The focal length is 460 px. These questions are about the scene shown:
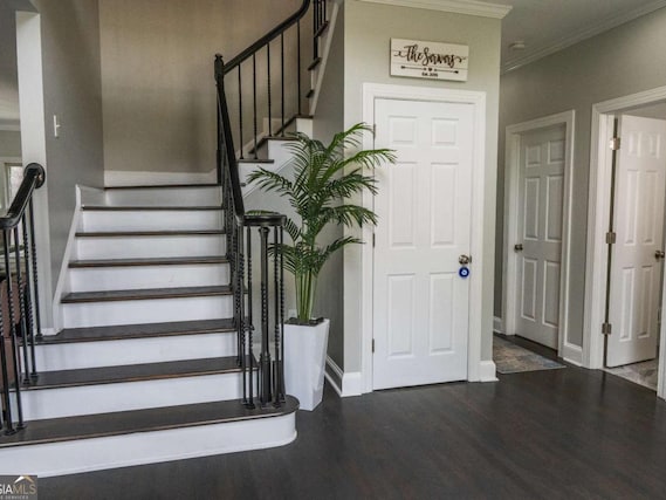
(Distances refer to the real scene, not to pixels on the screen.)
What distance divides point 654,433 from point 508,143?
279 centimetres

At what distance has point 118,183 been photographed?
4.57m

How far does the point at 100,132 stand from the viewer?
4340 mm

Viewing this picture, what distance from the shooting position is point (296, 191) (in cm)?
298

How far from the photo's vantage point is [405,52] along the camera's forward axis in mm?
3103

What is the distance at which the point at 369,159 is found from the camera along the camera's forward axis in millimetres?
3066

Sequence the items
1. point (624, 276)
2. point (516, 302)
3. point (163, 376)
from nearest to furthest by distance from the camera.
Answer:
point (163, 376)
point (624, 276)
point (516, 302)

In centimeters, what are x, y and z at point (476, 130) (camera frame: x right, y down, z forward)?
(103, -86, 332)

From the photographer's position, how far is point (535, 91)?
13.8 feet

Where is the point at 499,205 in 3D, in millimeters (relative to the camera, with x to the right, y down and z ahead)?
(1688, -452, 4704)

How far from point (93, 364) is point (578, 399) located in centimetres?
311

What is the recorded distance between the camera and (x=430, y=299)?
335 centimetres

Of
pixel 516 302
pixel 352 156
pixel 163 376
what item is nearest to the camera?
pixel 163 376

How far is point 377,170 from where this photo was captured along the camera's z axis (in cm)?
316

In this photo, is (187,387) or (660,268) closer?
(187,387)

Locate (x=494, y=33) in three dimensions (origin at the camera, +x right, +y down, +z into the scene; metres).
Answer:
(1.15, -1.54, 3.29)

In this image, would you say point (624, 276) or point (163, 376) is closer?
point (163, 376)

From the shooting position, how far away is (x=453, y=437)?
2.62 metres

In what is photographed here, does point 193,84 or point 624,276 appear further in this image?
point 193,84

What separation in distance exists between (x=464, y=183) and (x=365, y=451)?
1.94 metres

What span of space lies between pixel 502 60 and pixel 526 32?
703 millimetres

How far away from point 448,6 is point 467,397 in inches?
105

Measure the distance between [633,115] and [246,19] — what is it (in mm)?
3750
